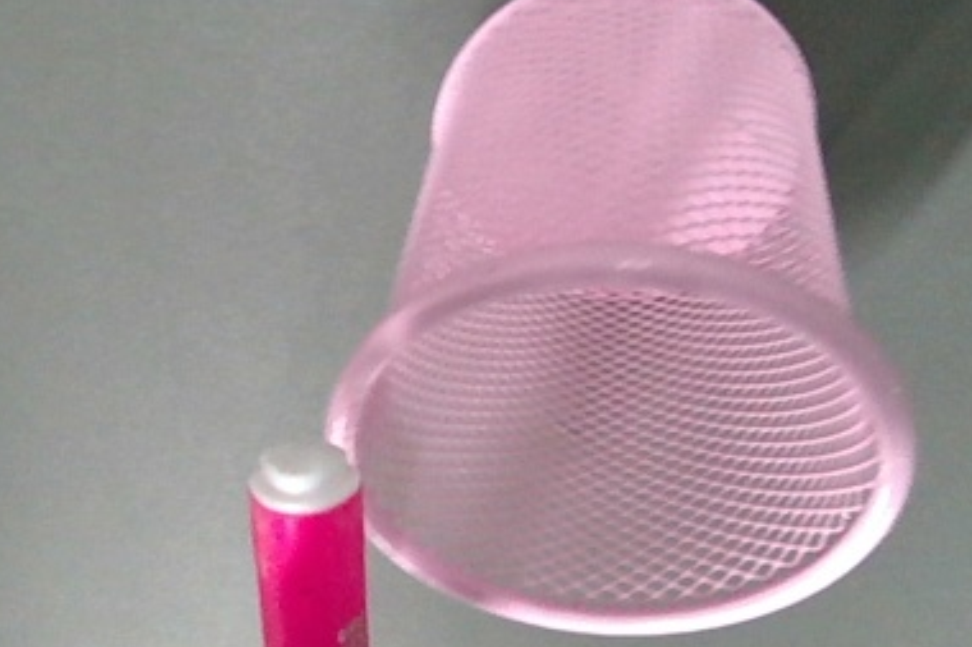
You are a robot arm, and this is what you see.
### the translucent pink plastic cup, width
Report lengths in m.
0.075 metres

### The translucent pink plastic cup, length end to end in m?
0.121 metres

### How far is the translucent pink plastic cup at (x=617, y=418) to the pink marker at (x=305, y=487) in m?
0.098 metres

